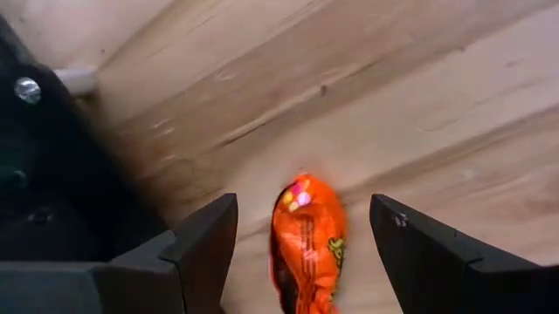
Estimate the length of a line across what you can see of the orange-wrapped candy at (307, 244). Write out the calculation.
Real span ≈ 3.2 cm
Opposite edges: (270, 244), (345, 244)
Span in the image = 345 - 270 = 75 px
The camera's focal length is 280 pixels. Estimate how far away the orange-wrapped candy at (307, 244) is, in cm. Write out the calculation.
Distance = focal length × real span / span in the image = 280 × 3.2 / 75 = 11.9 cm
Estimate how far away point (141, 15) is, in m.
0.110
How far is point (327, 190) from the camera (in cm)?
11.9
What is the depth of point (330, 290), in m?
0.120
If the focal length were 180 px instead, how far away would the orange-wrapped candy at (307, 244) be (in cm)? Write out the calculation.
Distance = focal length × real span / span in the image = 180 × 3.2 / 75 = 7.7 cm
